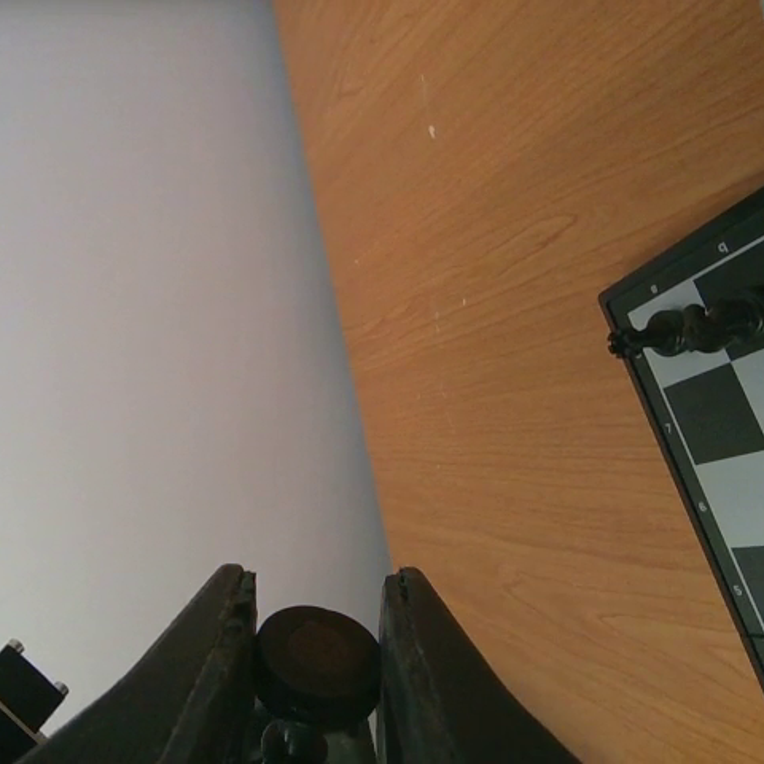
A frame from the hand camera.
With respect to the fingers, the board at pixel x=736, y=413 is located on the right.
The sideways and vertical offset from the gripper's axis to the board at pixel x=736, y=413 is 14 centimeters right and 4 centimeters down.
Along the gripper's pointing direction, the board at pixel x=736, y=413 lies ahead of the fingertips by 12 centimeters.
